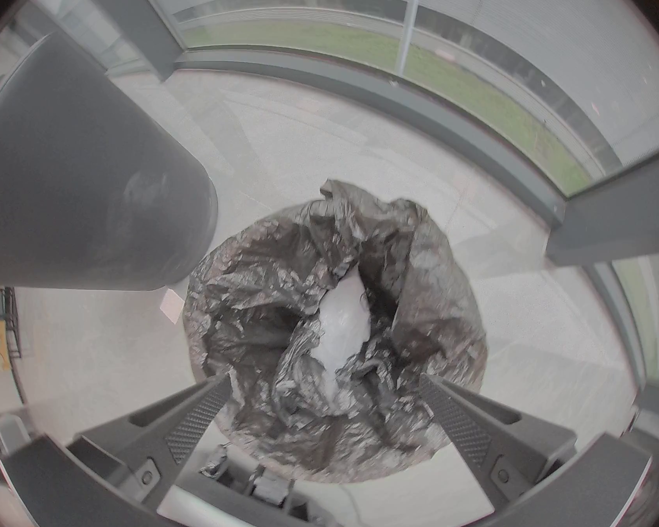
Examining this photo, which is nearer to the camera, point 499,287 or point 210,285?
point 210,285

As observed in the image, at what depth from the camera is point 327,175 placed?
1.283 feet

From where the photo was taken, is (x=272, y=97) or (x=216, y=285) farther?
(x=272, y=97)

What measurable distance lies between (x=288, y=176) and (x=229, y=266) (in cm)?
31.4

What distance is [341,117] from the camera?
408mm

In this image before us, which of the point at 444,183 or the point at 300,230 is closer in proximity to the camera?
the point at 300,230

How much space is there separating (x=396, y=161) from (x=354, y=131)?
0.114 meters

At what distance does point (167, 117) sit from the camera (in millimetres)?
458

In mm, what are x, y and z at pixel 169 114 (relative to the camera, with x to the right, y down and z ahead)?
(-514, -499, 460)

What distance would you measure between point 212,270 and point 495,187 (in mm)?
539

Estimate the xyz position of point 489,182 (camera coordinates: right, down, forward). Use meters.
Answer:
(0.356, -0.183, 0.367)

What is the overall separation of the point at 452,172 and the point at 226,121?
556 millimetres

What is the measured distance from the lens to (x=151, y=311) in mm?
374

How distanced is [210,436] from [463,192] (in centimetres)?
77.4

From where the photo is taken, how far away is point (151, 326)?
0.369 m

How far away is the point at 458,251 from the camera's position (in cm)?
35.4

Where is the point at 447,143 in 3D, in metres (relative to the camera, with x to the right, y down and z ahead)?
(0.259, -0.265, 0.375)

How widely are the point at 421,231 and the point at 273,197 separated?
337mm

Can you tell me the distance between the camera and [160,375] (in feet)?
1.153

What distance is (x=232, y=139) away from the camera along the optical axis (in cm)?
41.9

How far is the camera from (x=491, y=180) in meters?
0.366
